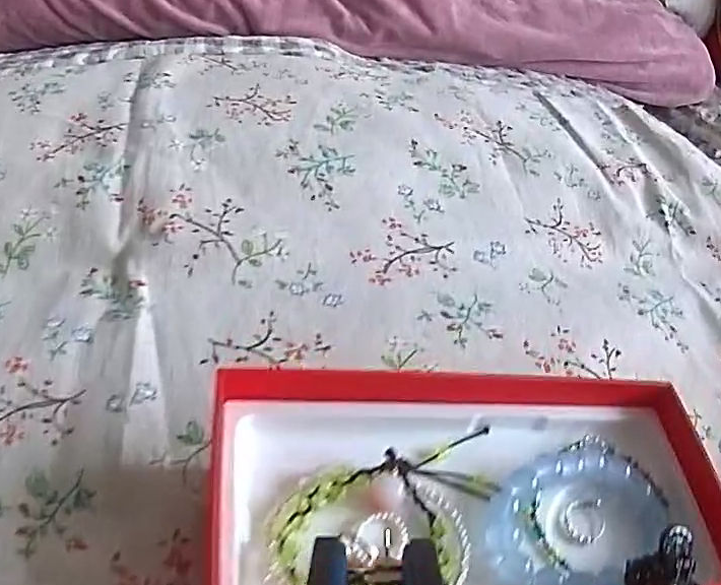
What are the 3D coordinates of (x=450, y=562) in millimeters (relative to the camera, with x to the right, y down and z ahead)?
(28, 83, 179)

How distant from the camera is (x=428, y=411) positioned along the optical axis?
0.719ft

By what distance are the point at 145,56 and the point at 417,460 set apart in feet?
1.312

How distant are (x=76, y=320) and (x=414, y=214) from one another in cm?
19.8

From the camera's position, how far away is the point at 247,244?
1.059ft

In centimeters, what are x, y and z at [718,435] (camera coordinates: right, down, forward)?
(19.1, 6.9, 28.7)

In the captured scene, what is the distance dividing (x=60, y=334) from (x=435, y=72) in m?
0.391

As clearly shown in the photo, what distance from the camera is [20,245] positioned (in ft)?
1.011

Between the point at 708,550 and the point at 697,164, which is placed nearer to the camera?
the point at 708,550

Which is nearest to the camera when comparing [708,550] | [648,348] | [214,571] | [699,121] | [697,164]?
[214,571]

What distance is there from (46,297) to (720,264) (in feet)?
1.435

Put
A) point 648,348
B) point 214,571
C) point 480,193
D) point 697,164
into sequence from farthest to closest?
point 697,164
point 480,193
point 648,348
point 214,571

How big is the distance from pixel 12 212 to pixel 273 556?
0.256 metres

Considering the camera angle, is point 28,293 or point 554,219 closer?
point 28,293

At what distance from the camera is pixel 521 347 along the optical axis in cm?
30.5

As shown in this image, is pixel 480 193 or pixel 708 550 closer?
pixel 708 550

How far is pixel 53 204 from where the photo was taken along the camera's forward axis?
0.320m

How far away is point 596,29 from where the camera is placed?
626mm

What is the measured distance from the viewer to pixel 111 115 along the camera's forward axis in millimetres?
373

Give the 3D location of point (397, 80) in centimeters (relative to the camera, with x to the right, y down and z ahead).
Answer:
(2.9, -17.2, 48.4)

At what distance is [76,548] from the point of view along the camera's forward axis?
19.3 centimetres

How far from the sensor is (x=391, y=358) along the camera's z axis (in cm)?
28.8

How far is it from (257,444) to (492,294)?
0.583 ft
